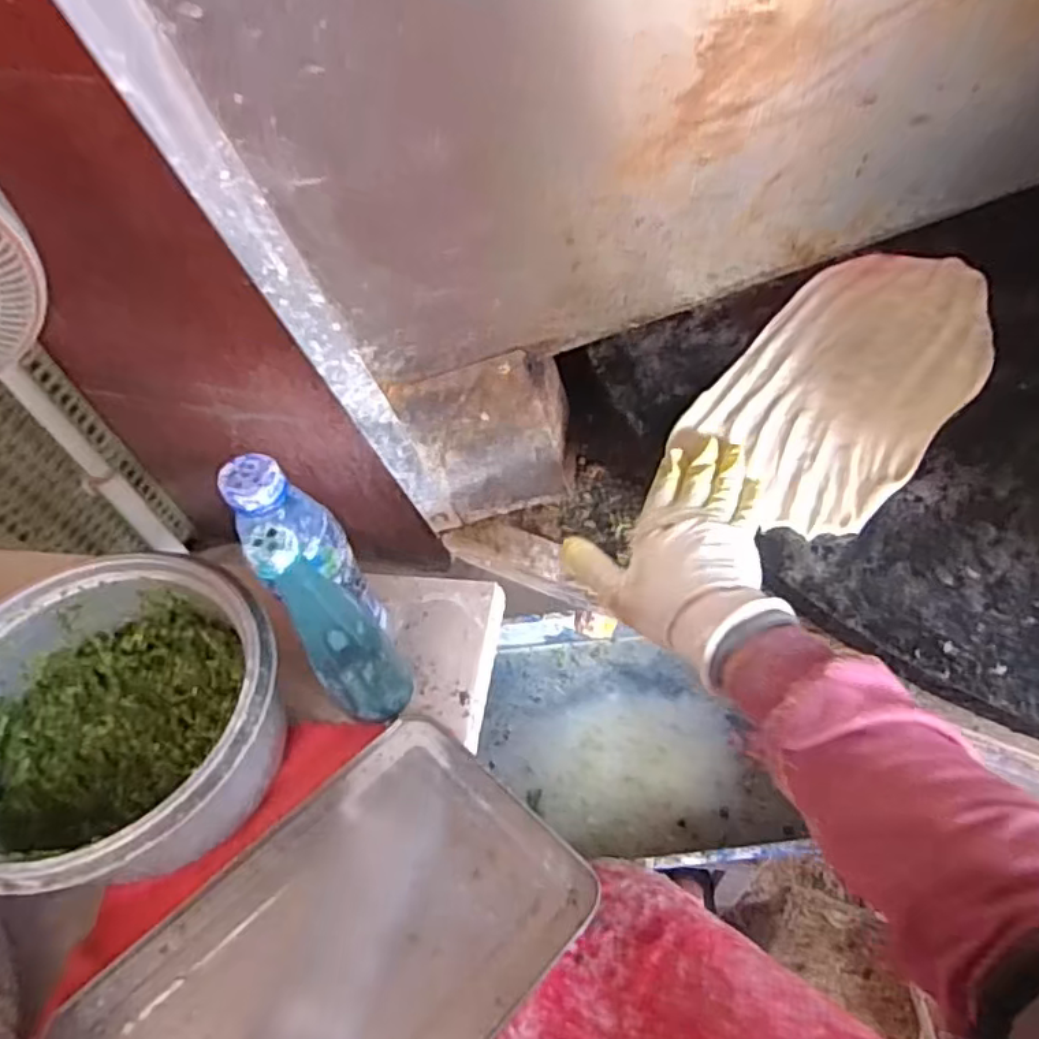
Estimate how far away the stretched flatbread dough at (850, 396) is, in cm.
56.6
